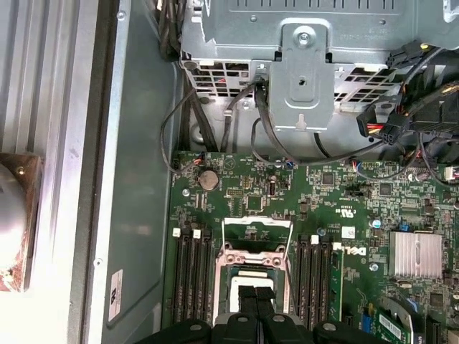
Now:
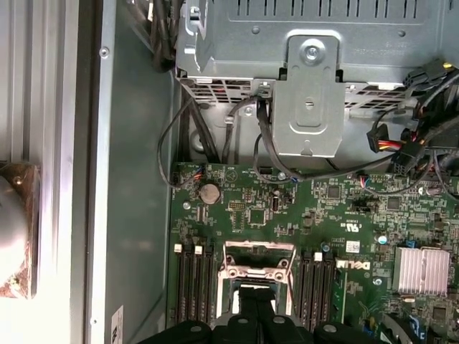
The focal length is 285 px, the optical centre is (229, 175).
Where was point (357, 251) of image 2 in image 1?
[353, 236]
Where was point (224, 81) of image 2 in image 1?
[225, 64]
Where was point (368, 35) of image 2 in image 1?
[353, 23]
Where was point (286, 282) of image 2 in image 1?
[284, 267]
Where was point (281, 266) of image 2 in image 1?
[278, 251]
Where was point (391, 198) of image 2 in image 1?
[383, 185]
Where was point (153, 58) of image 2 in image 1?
[160, 45]
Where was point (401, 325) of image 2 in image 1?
[399, 302]
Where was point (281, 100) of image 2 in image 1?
[277, 79]
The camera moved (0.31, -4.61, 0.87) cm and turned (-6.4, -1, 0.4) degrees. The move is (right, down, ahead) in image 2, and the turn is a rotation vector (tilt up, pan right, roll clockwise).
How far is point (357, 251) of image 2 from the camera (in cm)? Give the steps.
In image 1: (353, 236)
Lens distortion: small
Without the rotation = (353, 236) rotated by (6.4, 1, -0.4) degrees = (357, 203)
Disparity in y = 203 - 251 = -48 px
Pixels from centre = 203 - 175 = 28 px
Depth = (focal length * move down - pixels from centre * move ahead) / disparity = (285 * (-4.61) - 28 * 0.87) / (-48) = (-1313.85 - 24.36) / (-48) = -1338.21 / (-48) = 27.9 cm
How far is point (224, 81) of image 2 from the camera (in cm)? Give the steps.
In image 1: (225, 64)
Lens distortion: small
Without the rotation = (225, 64) rotated by (6.4, 1, -0.4) degrees = (229, 26)
Disparity in y = 26 - 81 = -55 px
Pixels from centre = 26 - 175 = -149 px
Depth = (focal length * move down - pixels from centre * move ahead) / disparity = (285 * (-4.61) - (-149) * 0.87) / (-55) = (-1313.85 - (-129.63)) / (-55) = -1184.22 / (-55) = 21.5 cm
